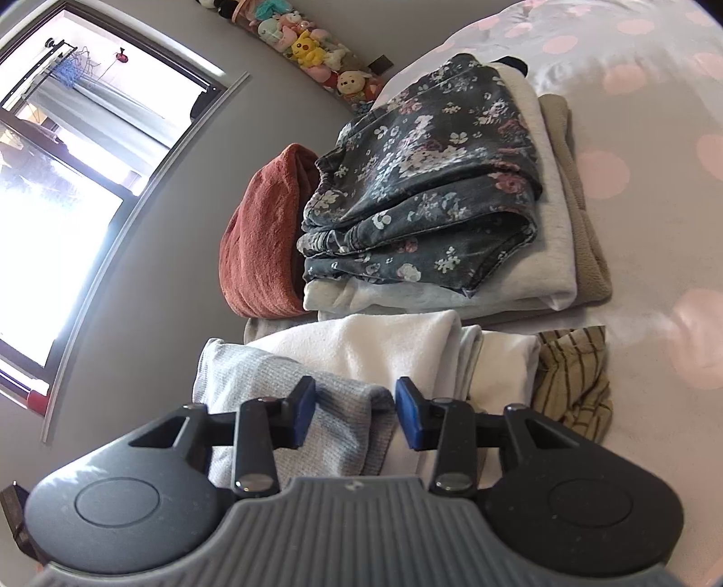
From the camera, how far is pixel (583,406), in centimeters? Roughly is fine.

Somewhere near 18 centimeters.

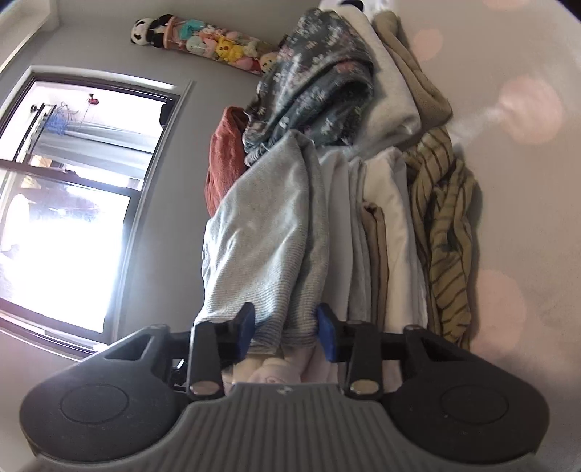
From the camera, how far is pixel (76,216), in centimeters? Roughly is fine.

Somewhere near 123 centimeters.

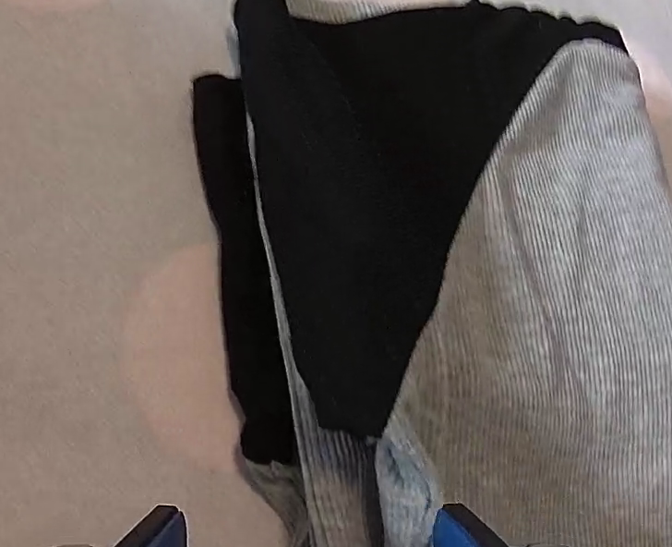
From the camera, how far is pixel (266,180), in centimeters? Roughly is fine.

Somewhere near 19 centimeters.

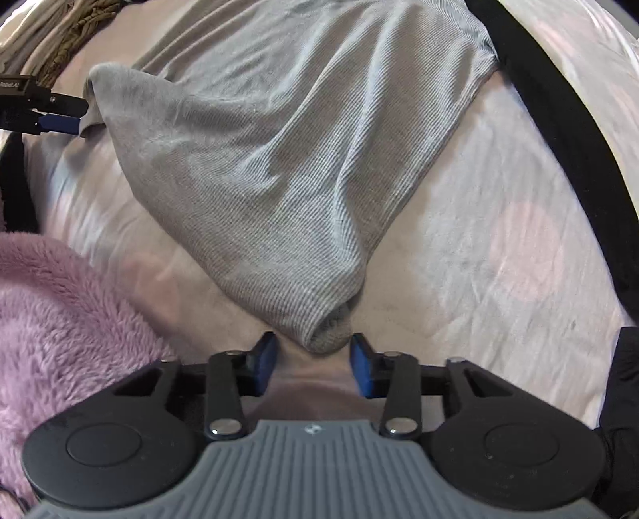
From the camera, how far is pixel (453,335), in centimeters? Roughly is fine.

Somewhere near 16 centimeters.

